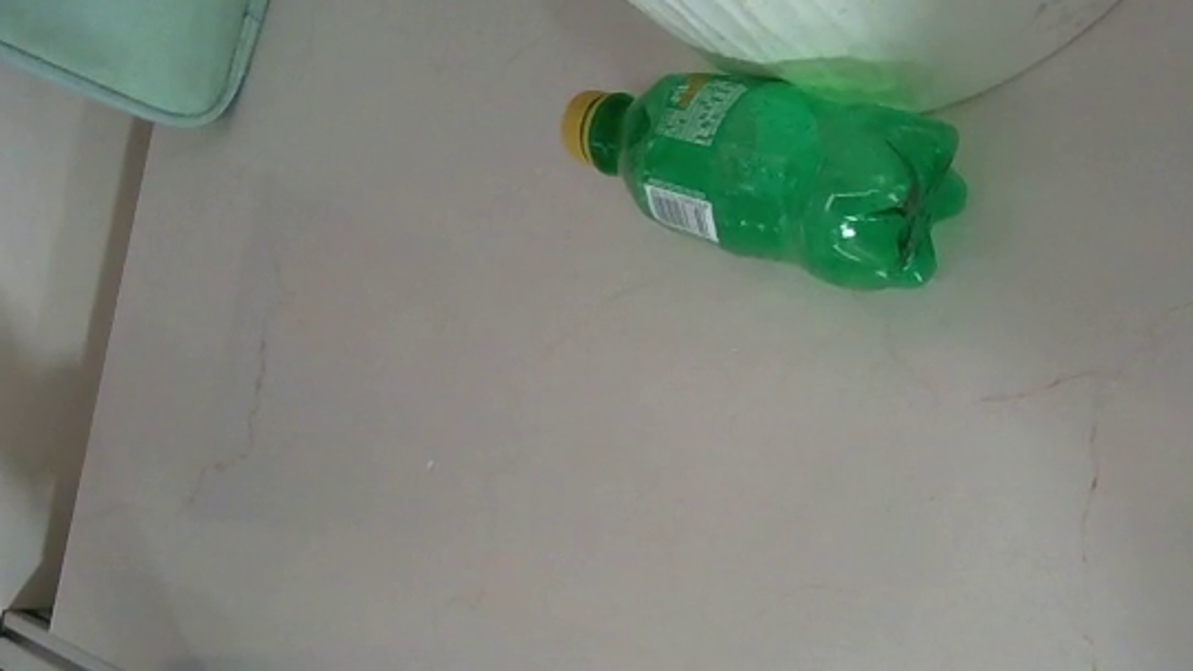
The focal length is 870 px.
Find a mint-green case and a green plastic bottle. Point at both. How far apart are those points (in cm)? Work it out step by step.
Mint-green case: pixel (140, 9), depth ~ 50.7 cm
Green plastic bottle: pixel (761, 168), depth ~ 28.0 cm
Difference across the image ~ 38.9 cm
Depth difference = 50.7 - 28.0 = 22.7 cm
Total distance = sqrt(difference across the image**2 + depth difference**2) = sqrt(38.9**2 + 22.7**2) = 45.0 cm
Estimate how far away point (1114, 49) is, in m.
0.282
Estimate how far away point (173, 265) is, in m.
0.587
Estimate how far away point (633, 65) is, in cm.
39.1
